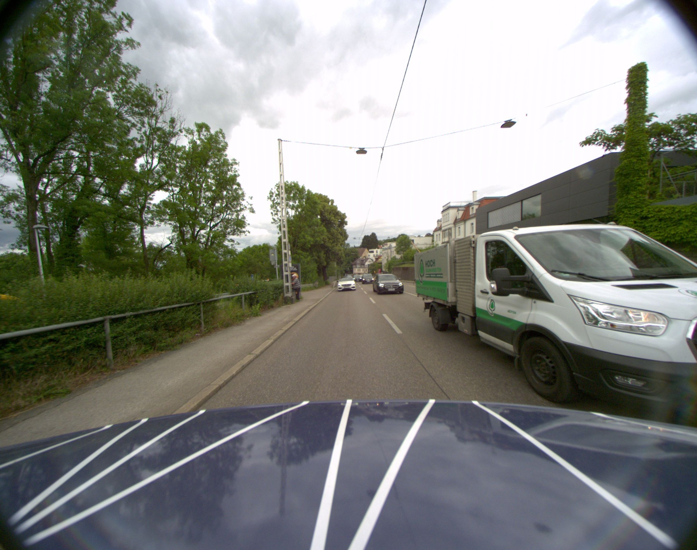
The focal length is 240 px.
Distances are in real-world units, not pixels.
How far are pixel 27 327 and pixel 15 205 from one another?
27.3m

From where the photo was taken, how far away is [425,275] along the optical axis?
6.56 meters

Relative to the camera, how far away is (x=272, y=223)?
113 feet

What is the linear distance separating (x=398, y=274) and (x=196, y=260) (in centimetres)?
4736

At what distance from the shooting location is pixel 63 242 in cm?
2148

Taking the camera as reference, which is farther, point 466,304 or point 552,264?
point 552,264

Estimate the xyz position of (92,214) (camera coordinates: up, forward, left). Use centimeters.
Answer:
(405, 1558, 1635)

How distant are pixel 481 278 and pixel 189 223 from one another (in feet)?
93.3

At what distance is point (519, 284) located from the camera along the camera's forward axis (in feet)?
12.0

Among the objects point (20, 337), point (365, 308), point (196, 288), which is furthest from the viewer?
point (365, 308)

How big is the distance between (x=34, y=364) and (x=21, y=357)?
0.49ft

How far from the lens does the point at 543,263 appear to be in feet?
15.9

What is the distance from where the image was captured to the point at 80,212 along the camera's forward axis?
15.7 meters

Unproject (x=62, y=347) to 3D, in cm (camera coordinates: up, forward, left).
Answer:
(-99, 346, 406)

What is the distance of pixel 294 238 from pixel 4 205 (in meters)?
26.3

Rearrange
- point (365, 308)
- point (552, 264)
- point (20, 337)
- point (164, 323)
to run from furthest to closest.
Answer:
point (365, 308) → point (164, 323) → point (552, 264) → point (20, 337)

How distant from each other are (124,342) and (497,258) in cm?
663

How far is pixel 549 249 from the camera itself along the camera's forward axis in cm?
434

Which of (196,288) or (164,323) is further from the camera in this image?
(196,288)

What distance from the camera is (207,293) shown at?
22.0 ft

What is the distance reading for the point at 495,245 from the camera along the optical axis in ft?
14.8

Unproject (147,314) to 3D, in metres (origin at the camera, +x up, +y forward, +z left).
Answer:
(-0.71, 4.78, 3.95)
